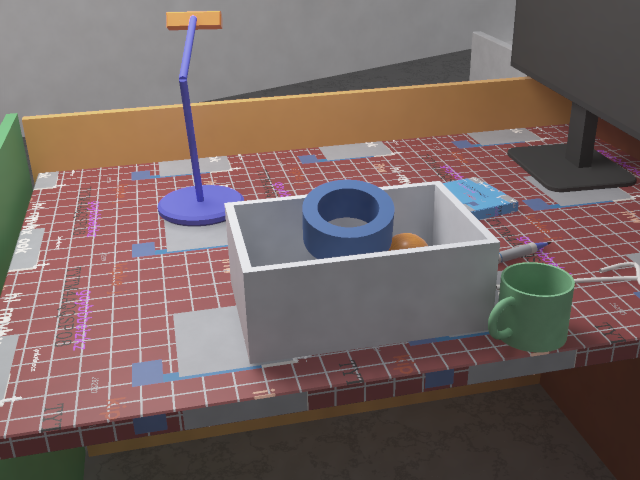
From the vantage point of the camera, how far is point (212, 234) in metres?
1.195

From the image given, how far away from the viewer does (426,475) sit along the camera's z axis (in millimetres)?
1688

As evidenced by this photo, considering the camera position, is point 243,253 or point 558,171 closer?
point 243,253

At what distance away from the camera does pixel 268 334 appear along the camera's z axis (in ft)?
2.841

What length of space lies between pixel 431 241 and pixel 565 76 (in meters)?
0.522

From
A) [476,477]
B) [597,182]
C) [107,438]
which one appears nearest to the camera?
[107,438]

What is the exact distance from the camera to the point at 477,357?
880 millimetres

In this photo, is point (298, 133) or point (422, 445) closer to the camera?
point (298, 133)

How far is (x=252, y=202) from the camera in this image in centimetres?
100.1

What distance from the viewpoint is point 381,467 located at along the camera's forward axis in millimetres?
1713

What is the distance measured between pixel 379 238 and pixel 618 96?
567mm

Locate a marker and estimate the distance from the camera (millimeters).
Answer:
(520,251), 1093 millimeters

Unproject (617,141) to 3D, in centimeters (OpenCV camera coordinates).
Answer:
(59.5, -19.7, 151.7)

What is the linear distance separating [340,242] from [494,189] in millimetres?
490

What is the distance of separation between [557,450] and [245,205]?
3.695 feet

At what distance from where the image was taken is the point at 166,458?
175.4cm

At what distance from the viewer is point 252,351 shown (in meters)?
0.871

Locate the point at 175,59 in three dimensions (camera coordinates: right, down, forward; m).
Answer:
(-0.821, -1.026, 4.306)
